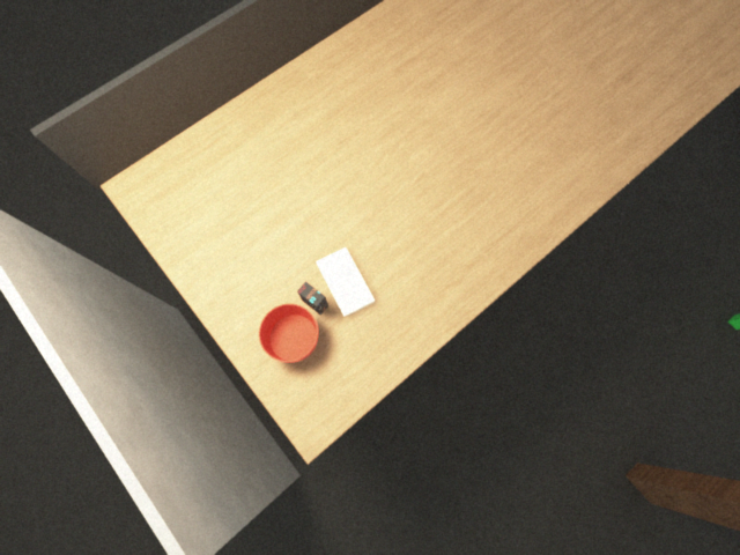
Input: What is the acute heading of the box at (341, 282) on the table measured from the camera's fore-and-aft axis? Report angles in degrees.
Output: 29
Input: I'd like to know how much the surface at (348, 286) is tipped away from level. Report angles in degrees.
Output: 0
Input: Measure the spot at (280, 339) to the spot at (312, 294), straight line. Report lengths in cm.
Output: 15
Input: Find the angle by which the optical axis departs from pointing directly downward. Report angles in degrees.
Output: 17
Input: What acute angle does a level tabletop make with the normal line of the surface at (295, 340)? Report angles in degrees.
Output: 90
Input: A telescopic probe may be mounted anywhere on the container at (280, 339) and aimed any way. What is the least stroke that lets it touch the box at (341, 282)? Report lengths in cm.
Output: 7
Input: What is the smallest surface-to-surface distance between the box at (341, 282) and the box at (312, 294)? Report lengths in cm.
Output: 2
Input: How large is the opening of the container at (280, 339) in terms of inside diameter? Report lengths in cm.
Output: 12
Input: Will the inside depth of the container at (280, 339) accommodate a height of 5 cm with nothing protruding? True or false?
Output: True
